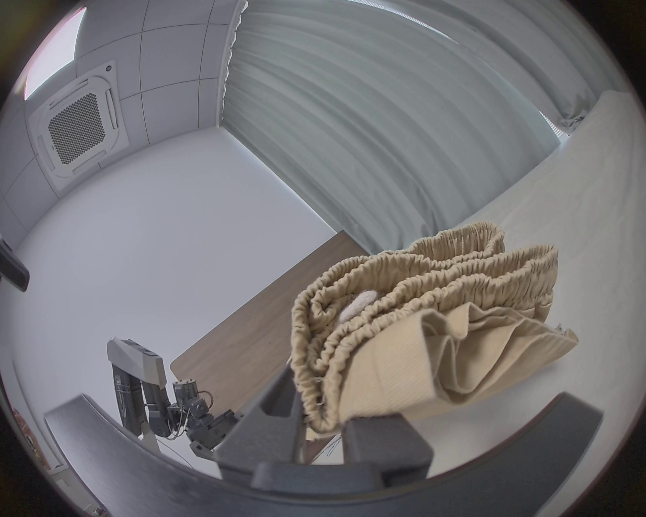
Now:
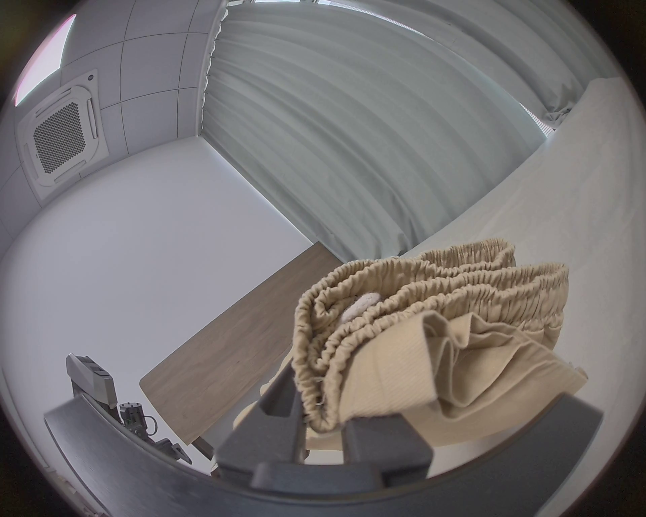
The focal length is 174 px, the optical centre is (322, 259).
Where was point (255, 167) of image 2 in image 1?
[280, 157]
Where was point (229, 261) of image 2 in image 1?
[259, 247]
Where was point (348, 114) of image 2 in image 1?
[377, 110]
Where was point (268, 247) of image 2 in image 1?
[295, 235]
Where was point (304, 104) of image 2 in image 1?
[333, 97]
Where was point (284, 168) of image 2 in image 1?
[310, 158]
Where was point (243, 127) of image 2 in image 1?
[268, 118]
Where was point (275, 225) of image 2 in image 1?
[300, 214]
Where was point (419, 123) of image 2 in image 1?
[445, 122]
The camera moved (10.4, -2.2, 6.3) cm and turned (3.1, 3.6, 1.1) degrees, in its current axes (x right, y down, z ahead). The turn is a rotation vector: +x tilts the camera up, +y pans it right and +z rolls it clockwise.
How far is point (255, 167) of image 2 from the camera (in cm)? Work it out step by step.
In image 1: (280, 157)
Lens distortion: too large to triangulate
Depth ≈ 136.4 cm
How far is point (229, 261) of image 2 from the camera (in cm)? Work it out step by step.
In image 1: (259, 247)
Lens distortion: too large to triangulate
Depth ≈ 108.1 cm
